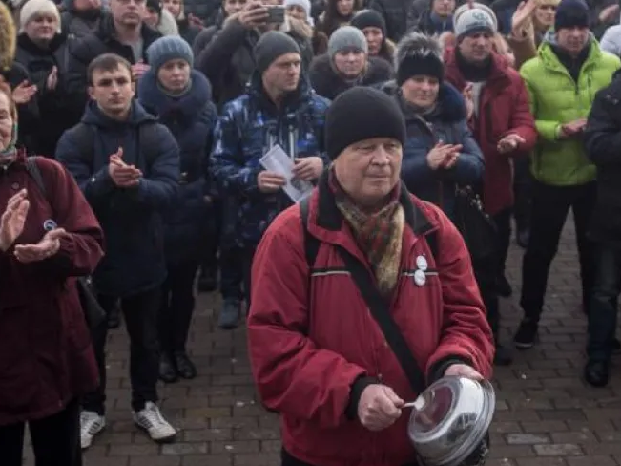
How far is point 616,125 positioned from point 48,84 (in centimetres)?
392

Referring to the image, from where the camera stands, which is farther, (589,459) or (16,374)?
(589,459)

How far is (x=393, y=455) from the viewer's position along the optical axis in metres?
3.41

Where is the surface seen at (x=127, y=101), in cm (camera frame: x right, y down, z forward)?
(-97, -70, 557)

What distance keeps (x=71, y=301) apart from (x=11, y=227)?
1.84 feet

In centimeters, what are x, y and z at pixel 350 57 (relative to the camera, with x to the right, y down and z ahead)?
(26, -113, 667)

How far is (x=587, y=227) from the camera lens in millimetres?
7051

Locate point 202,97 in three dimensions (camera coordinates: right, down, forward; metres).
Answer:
(-0.67, -0.85, 6.54)

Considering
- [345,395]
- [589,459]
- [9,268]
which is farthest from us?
[589,459]

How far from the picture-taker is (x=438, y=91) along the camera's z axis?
6.25m

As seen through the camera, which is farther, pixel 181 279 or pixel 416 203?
pixel 181 279

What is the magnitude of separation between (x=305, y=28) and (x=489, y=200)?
2.33 m

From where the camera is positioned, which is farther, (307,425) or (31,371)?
(31,371)

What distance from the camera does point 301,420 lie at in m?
3.45

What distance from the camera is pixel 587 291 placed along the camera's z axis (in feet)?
24.8

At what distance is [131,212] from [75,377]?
4.71ft

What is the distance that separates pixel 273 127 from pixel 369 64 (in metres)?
1.47

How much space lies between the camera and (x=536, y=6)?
875 cm

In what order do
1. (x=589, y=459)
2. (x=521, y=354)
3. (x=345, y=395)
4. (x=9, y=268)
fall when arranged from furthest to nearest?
(x=521, y=354) > (x=589, y=459) > (x=9, y=268) > (x=345, y=395)

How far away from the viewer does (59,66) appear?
760 cm

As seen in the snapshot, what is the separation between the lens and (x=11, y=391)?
4.14 meters

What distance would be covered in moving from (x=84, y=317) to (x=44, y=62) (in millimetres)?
3600

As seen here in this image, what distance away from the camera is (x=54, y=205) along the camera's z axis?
4336mm
